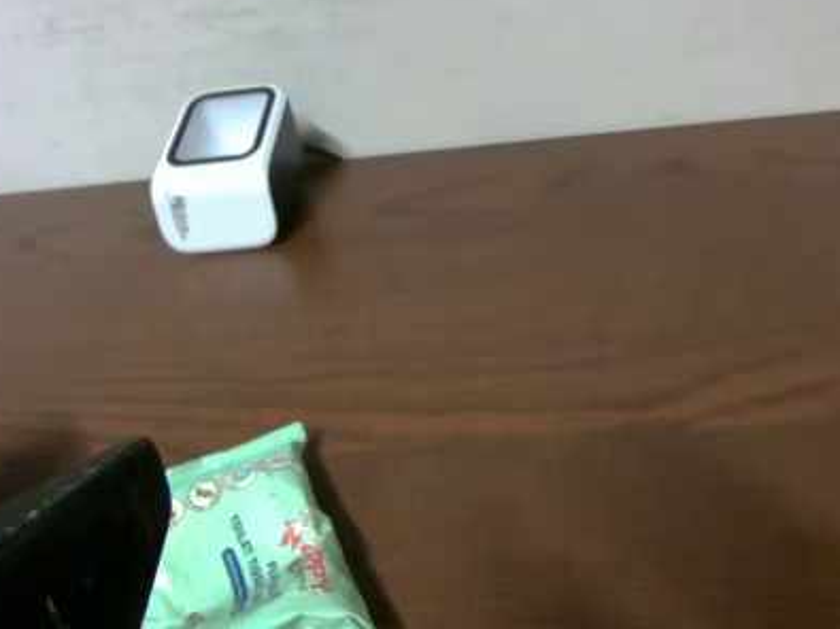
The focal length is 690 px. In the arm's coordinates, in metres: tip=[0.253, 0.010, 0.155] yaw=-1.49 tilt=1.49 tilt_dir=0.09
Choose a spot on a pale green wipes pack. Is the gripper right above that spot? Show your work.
Pale green wipes pack: at (254, 574)
Spot straight below the gripper: below the image
Offset right in the image ≈ -0.109 m
Offset up in the image ≈ 0.087 m
Image right, in the arm's axes = (cos(yaw), sin(yaw)) = (cos(-1.49), sin(-1.49)) = (0.081, -0.997)
Image up, in the arm's axes = (-sin(yaw), cos(yaw)) = (0.997, 0.081)
Move = offset right * image right + offset up * image up = -0.109 * (0.081, -0.997) + 0.087 * (0.997, 0.081) = (0.078, 0.116) m
New position = tip + move = (0.253, 0.010) + (0.078, 0.116) = (0.331, 0.126) m
Length of the move = sqrt(0.078^2 + 0.116^2) = 0.140 m
Lined up (within 0.02 m)? 0.140 >= 0.02, so no
